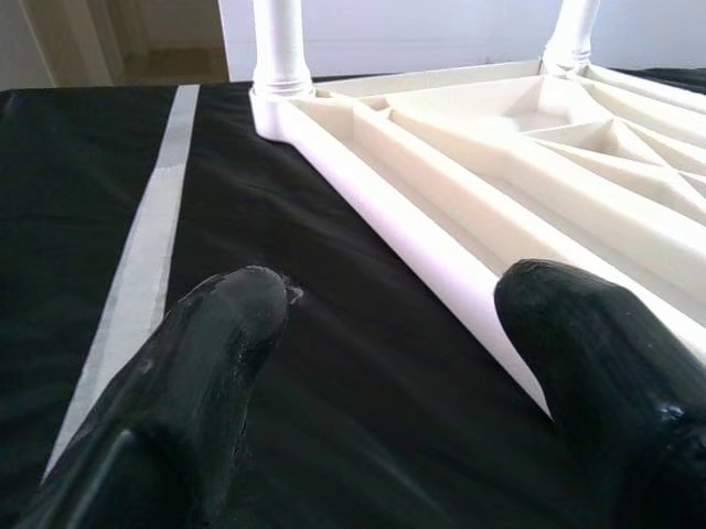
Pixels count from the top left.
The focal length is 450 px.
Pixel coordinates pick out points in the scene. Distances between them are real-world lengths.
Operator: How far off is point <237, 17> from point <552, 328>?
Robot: ~55.2 centimeters
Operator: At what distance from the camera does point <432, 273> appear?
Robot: ~22.3 centimeters
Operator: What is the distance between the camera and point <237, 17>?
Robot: ~51.2 centimeters
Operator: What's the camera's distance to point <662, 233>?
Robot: ~23.5 centimeters
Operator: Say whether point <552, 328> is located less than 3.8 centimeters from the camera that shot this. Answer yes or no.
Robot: no
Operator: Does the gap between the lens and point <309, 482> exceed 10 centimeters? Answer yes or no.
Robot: yes
